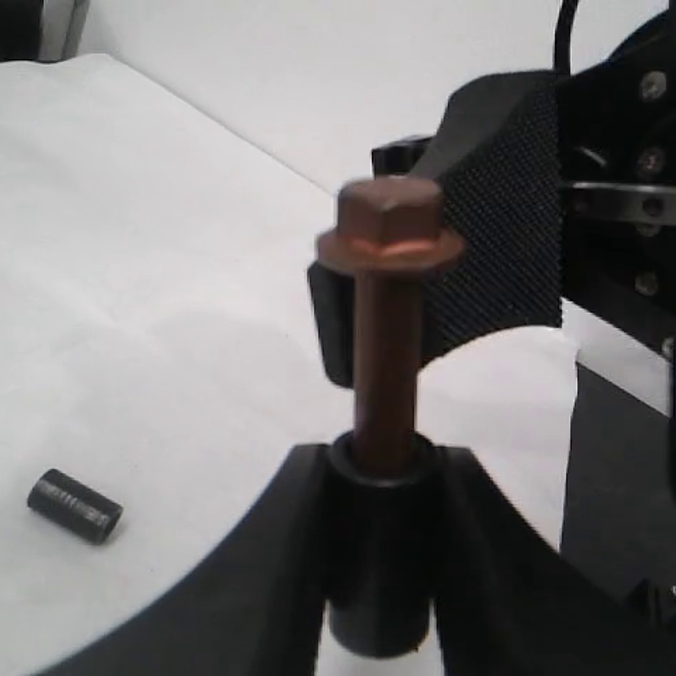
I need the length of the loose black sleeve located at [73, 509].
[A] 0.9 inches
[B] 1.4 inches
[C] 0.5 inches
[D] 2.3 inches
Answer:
[B]
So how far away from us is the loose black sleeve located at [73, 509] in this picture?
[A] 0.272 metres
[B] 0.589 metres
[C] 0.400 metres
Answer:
[A]
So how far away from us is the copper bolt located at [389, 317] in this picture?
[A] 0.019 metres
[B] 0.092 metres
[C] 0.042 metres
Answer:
[B]
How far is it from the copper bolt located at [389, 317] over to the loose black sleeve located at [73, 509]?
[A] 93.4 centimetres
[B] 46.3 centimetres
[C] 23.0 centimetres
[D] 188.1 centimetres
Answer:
[C]
